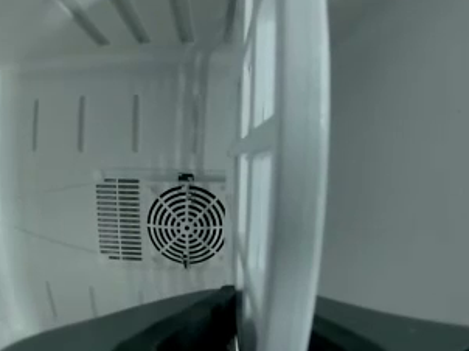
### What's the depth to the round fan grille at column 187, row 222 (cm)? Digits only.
22.4

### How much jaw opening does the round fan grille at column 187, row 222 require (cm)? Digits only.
8.3

